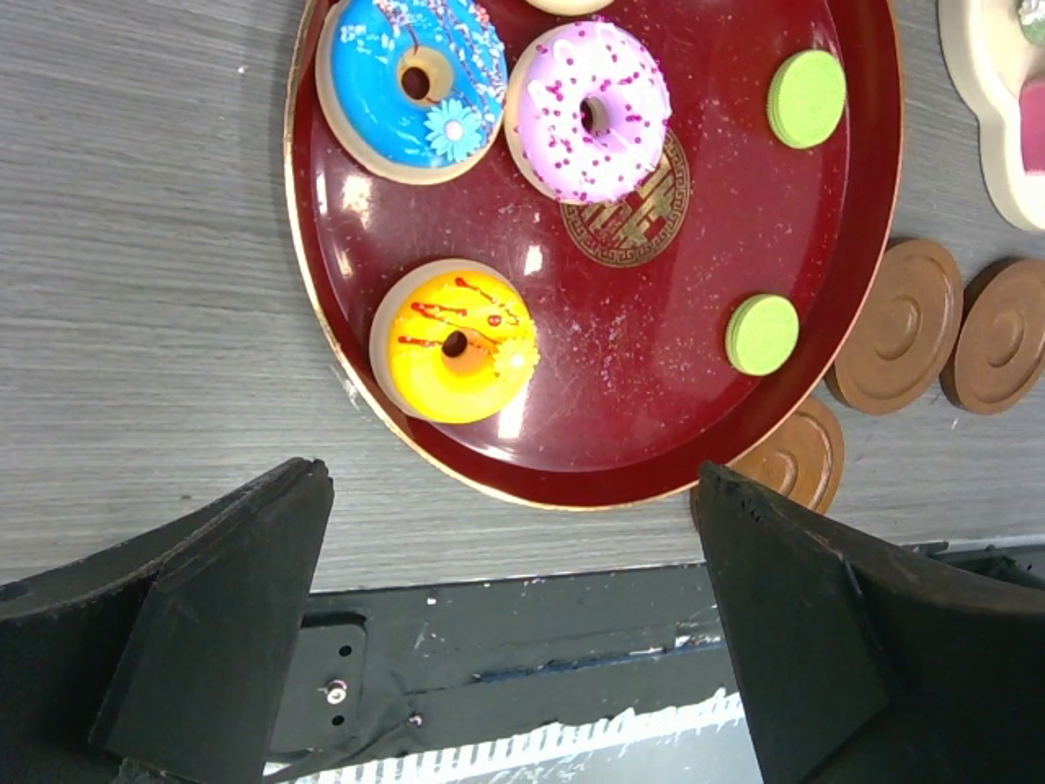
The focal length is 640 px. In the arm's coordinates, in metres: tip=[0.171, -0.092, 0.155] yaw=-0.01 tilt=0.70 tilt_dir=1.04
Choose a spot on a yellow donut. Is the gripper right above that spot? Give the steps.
Yellow donut: at (454, 355)
Going straight down, the gripper lands at: (398, 367)
Offset right in the picture ≈ 0.028 m
Offset up in the picture ≈ -0.001 m
Picture right, in the arm's axes = (cos(yaw), sin(yaw)) = (cos(-0.01), sin(-0.01)) = (1.000, -0.010)
Picture up, in the arm's axes = (-sin(yaw), cos(yaw)) = (0.010, 1.000)
Move = offset right × picture right + offset up × picture up = 0.028 × (1.000, -0.010) + (-0.001) × (0.010, 1.000) = (0.028, -0.001) m
Goal = tip + move = (0.171, -0.092) + (0.028, -0.001) = (0.199, -0.093) m
Distance to move = √(0.028² + (-0.001)²) = 0.028 m
Lined up (within 0.02 m)? 0.028 ≥ 0.02, so no
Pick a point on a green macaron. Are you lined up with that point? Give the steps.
Green macaron: at (807, 90)
Going straight down, the gripper lands at: (398, 367)
Offset right in the picture ≈ 0.209 m
Offset up in the picture ≈ 0.117 m
Picture right, in the arm's axes = (cos(yaw), sin(yaw)) = (cos(-0.01), sin(-0.01)) = (1.000, -0.010)
Picture up, in the arm's axes = (-sin(yaw), cos(yaw)) = (0.010, 1.000)
Move = offset right × picture right + offset up × picture up = 0.209 × (1.000, -0.010) + 0.117 × (0.010, 1.000) = (0.210, 0.115) m
Goal = tip + move = (0.171, -0.092) + (0.210, 0.115) = (0.381, 0.023) m
Distance to move = √(0.210² + 0.115²) = 0.239 m
Lined up (within 0.02 m)? 0.239 ≥ 0.02, so no
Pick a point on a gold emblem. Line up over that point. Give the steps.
Gold emblem: at (626, 232)
Going straight down, the gripper lands at: (398, 367)
Offset right in the picture ≈ 0.116 m
Offset up in the picture ≈ 0.049 m
Picture right, in the arm's axes = (cos(yaw), sin(yaw)) = (cos(-0.01), sin(-0.01)) = (1.000, -0.010)
Picture up, in the arm's axes = (-sin(yaw), cos(yaw)) = (0.010, 1.000)
Move = offset right × picture right + offset up × picture up = 0.116 × (1.000, -0.010) + 0.049 × (0.010, 1.000) = (0.116, 0.048) m
Goal = tip + move = (0.171, -0.092) + (0.116, 0.048) = (0.287, -0.044) m
Distance to move = √(0.116² + 0.048²) = 0.126 m
Lined up to begin with (within 0.02 m)? 0.126 ≥ 0.02, so no
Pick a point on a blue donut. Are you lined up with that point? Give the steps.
Blue donut: at (430, 134)
Going straight down, the gripper lands at: (398, 367)
Offset right in the picture ≈ 0.012 m
Offset up in the picture ≈ 0.084 m
Picture right, in the arm's axes = (cos(yaw), sin(yaw)) = (cos(-0.01), sin(-0.01)) = (1.000, -0.010)
Picture up, in the arm's axes = (-sin(yaw), cos(yaw)) = (0.010, 1.000)
Move = offset right × picture right + offset up × picture up = 0.012 × (1.000, -0.010) + 0.084 × (0.010, 1.000) = (0.013, 0.084) m
Goal = tip + move = (0.171, -0.092) + (0.013, 0.084) = (0.184, -0.008) m
Distance to move = √(0.013² + 0.084²) = 0.085 m
Lined up (within 0.02 m)? 0.085 ≥ 0.02, so no
